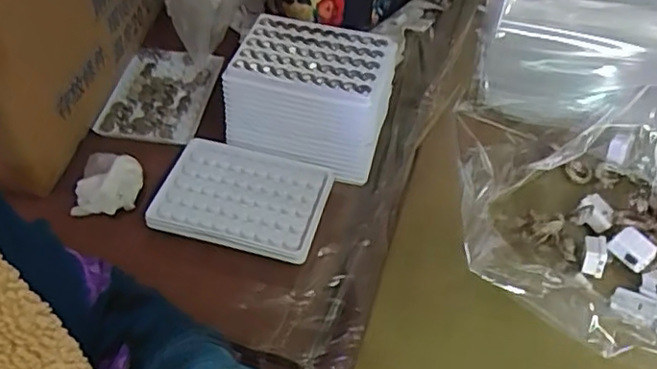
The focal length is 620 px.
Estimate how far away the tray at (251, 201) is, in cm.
50.1
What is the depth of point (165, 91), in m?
0.590
